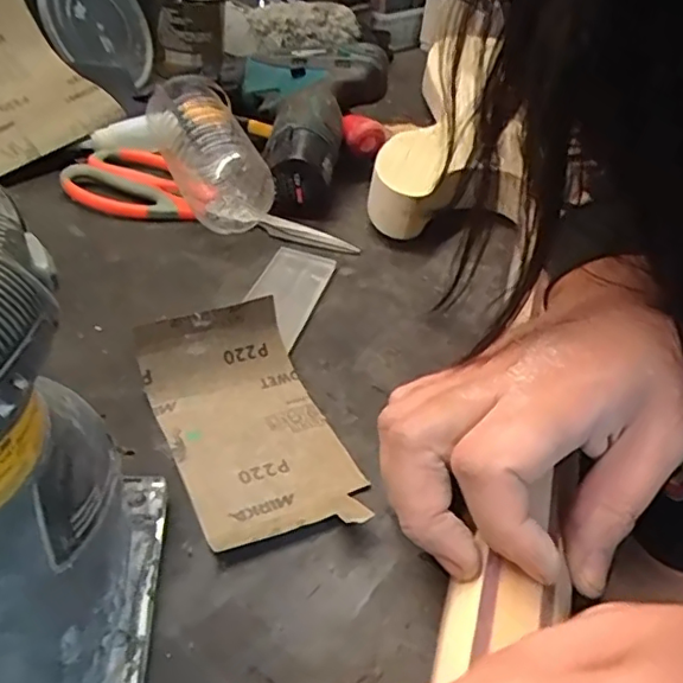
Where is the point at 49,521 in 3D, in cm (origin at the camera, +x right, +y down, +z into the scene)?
(-7.4, 4.6, 16.8)

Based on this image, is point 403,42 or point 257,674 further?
point 403,42

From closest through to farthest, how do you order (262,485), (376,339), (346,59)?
(262,485)
(376,339)
(346,59)

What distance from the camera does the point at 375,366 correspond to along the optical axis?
35.4 cm

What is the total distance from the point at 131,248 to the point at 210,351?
0.122 meters

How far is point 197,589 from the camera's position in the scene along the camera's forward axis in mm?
241

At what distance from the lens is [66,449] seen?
18.1 centimetres

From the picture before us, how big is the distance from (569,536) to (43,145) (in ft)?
1.354

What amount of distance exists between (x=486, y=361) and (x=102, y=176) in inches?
12.37

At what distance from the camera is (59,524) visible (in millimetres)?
171

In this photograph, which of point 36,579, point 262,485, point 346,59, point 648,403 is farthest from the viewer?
point 346,59

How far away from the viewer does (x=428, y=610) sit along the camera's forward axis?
24.7 centimetres

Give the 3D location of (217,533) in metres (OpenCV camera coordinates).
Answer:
(-0.048, 0.074, 0.257)

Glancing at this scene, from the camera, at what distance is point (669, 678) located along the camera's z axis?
5.65 inches

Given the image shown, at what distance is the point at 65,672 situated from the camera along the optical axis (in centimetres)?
16.8

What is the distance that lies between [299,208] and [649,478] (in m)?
0.285

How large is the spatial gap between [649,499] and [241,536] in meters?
0.159

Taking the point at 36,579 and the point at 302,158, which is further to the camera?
the point at 302,158

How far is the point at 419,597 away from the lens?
9.87 inches

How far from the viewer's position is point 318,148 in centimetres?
45.1

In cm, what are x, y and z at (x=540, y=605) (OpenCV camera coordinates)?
(7.0, 9.3, 23.3)

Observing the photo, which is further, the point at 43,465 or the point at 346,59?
the point at 346,59

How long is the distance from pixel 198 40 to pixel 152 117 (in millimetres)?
201
